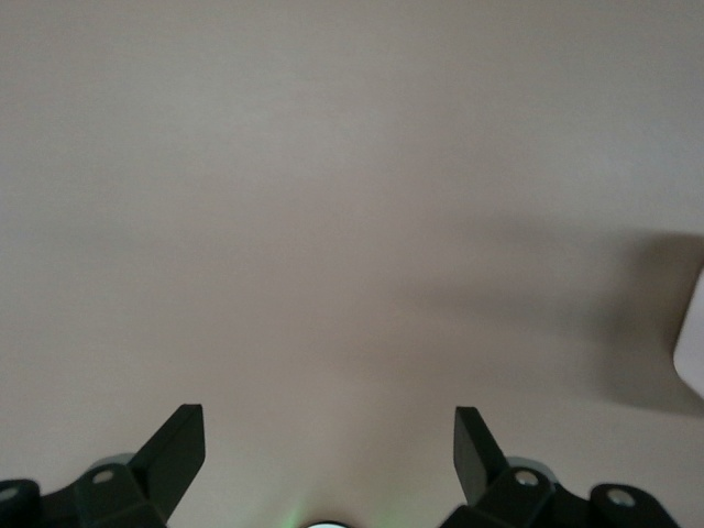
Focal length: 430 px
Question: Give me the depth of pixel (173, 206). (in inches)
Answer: 24.3 inches

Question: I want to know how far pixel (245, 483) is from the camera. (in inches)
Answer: 28.3 inches

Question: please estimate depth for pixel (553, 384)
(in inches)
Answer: 24.6 inches

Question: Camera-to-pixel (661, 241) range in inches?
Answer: 22.2 inches

